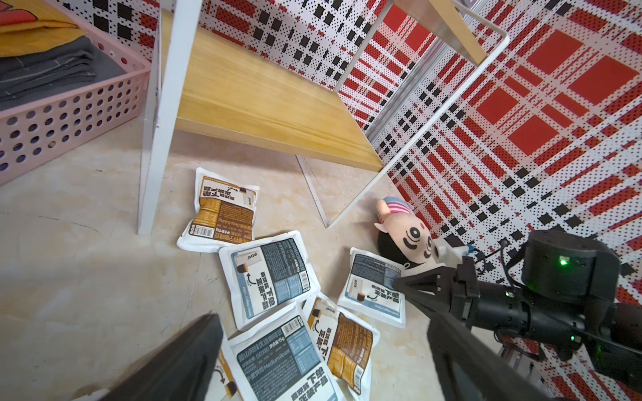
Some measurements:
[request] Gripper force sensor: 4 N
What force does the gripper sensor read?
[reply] 4 N
[request] Estimate the straight-line distance from the gripper tips to the grey-blue bag seen at <284, 365>. [centimeters]
[reply] 20.7 cm.
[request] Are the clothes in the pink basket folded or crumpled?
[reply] Folded
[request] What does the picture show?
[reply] Brown and grey-blue packets lie on a pale floor near a wooden shelf with white legs, with a doll, a pink basket of clothes and a black robot arm around them.
[request] Determine the axial distance between the fingertips and the brown bag seen at <343, 343>. [centimeters]
[reply] 12.1 cm.
